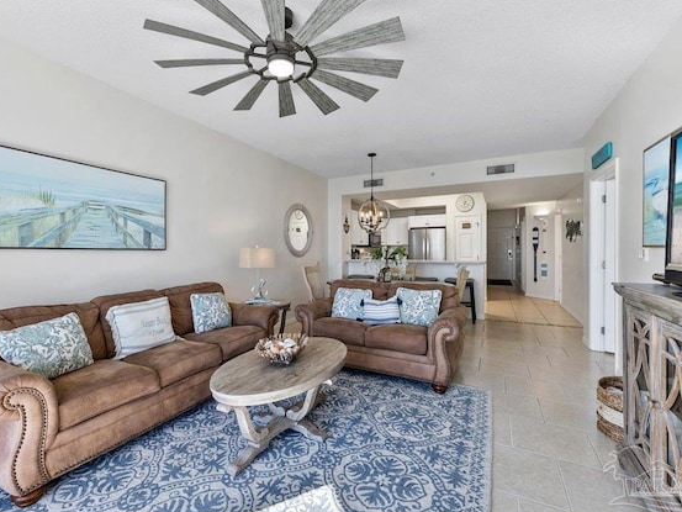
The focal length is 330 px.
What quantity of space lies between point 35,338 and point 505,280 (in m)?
12.6

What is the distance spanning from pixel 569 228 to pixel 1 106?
324 inches

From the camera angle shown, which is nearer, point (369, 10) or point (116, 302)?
point (369, 10)

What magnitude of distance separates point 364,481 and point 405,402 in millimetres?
1045

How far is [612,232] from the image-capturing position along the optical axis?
13.2 ft

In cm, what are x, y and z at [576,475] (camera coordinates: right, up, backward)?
(133, -125, -197)

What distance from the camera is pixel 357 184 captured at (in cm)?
666

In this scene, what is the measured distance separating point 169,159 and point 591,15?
377 centimetres

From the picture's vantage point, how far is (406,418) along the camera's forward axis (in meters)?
2.56

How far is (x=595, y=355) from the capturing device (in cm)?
410

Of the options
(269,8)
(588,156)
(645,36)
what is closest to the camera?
(269,8)

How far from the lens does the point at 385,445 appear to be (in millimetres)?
2193

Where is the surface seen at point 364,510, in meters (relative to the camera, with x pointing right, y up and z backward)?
(0.11, -1.25, -1.66)

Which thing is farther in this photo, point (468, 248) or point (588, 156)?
point (468, 248)

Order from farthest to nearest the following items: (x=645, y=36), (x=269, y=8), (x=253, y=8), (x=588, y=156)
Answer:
(x=588, y=156) > (x=645, y=36) > (x=253, y=8) > (x=269, y=8)

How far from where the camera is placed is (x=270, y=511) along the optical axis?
1338 millimetres

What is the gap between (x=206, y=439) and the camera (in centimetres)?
224

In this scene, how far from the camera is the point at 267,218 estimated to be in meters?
5.06

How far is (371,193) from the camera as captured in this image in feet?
20.5

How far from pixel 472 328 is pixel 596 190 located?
8.58 feet

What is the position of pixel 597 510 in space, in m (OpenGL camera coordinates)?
(1.26, -1.25, -1.71)

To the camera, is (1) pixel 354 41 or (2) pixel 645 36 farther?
(2) pixel 645 36

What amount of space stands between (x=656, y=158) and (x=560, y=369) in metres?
2.20
